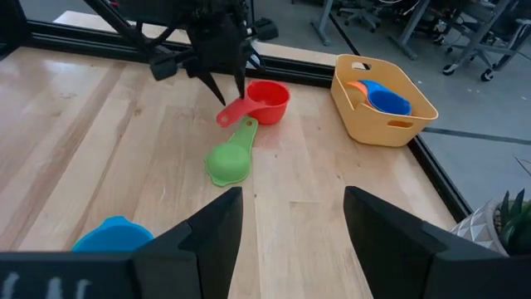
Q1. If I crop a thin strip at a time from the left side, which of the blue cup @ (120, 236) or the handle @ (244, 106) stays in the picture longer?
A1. the handle

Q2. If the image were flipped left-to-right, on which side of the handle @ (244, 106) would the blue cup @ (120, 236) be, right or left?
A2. right

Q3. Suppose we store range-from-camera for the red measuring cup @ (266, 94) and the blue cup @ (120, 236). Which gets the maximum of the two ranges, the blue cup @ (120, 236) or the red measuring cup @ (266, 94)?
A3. the red measuring cup

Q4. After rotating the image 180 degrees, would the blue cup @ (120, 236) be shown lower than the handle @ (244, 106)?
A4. no

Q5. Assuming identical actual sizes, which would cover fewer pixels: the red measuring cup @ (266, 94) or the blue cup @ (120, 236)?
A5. the red measuring cup

